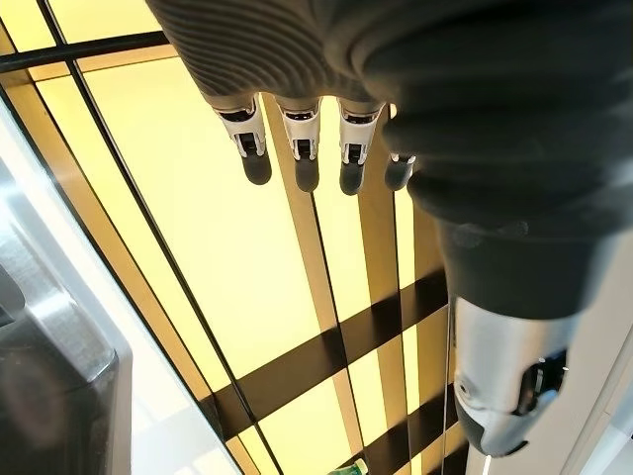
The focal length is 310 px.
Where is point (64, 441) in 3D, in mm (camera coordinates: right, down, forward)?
(-226, 162, 272)

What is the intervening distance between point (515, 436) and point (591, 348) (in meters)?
0.859

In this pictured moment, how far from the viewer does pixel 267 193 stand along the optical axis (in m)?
0.656

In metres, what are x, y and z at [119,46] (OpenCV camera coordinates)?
(-0.208, -0.216, 0.318)

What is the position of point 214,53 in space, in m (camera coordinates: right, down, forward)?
(-0.026, -0.048, 0.074)

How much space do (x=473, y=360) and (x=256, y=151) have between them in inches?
4.79

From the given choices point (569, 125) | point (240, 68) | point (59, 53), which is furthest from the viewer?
point (59, 53)

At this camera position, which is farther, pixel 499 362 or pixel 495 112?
pixel 499 362

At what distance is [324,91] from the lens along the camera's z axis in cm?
8.6

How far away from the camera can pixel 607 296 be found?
0.655 meters

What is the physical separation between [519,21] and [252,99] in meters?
0.080

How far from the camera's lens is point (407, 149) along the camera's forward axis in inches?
2.69

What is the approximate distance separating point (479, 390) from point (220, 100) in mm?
118

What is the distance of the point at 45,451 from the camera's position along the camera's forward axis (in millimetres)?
264

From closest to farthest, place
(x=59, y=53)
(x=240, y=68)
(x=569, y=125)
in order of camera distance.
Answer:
(x=569, y=125) → (x=240, y=68) → (x=59, y=53)

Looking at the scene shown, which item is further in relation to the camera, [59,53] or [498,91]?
[59,53]

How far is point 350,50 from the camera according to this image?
6.1 cm

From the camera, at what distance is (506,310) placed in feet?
0.244

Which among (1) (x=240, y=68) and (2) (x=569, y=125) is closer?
(2) (x=569, y=125)

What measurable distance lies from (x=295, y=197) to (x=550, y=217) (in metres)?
0.639

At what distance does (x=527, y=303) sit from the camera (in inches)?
2.80

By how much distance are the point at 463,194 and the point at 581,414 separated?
3.593 ft

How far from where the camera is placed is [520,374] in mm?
84
